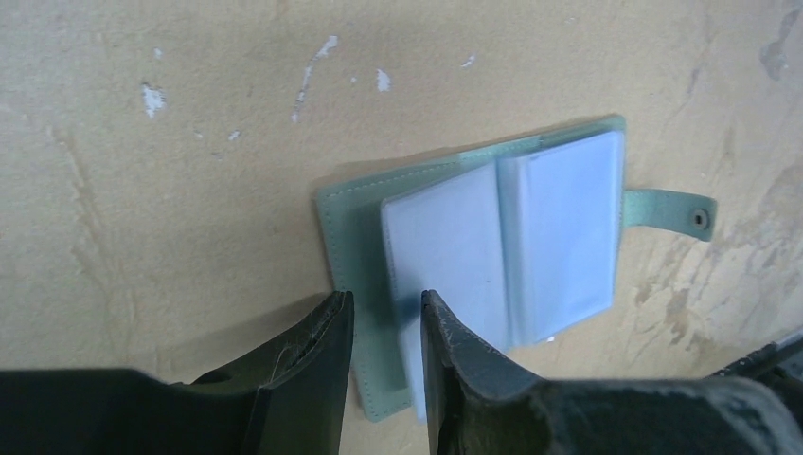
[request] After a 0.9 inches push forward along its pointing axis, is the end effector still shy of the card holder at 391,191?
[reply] Yep
